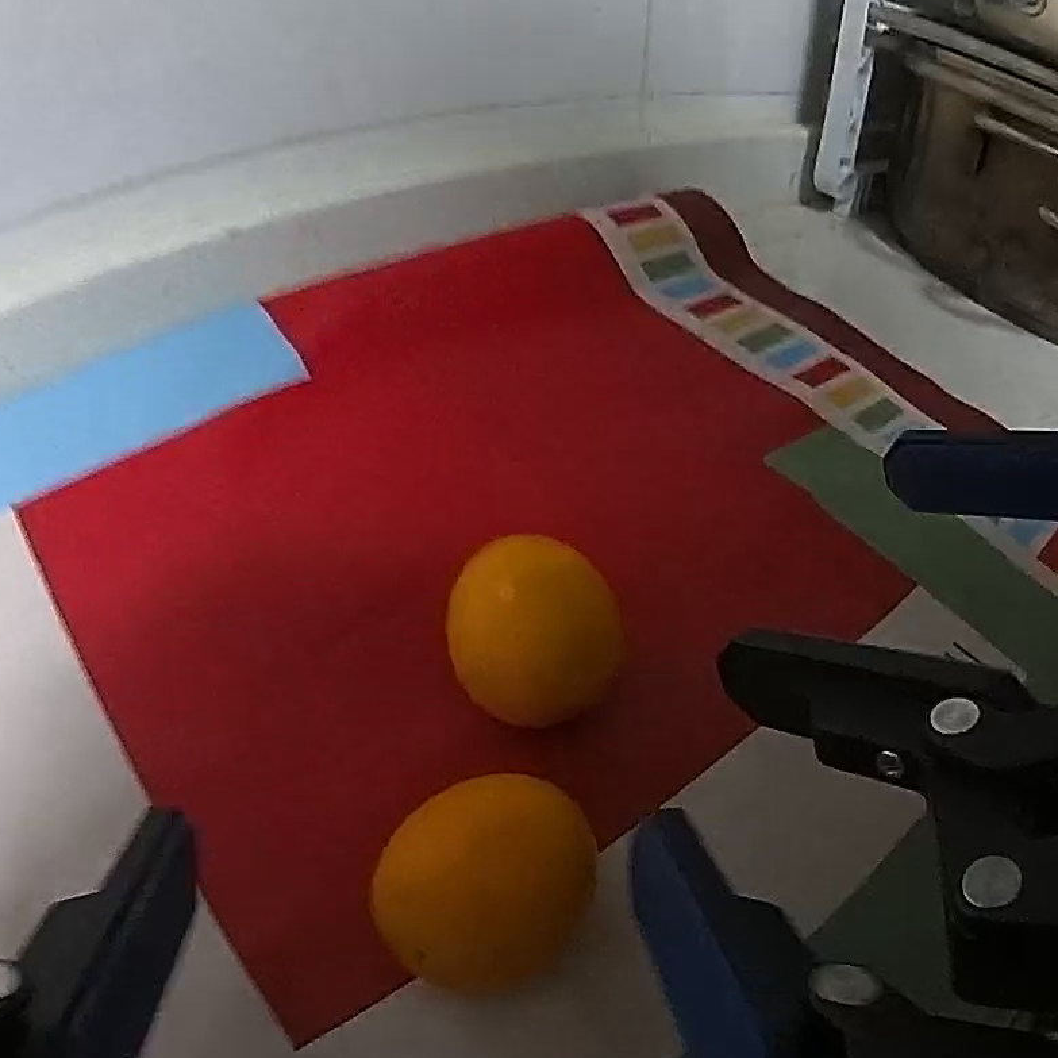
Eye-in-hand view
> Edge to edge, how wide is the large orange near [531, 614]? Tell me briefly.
Somewhere near 3.1 centimetres.
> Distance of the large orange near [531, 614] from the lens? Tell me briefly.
About 14.4 centimetres from the camera.
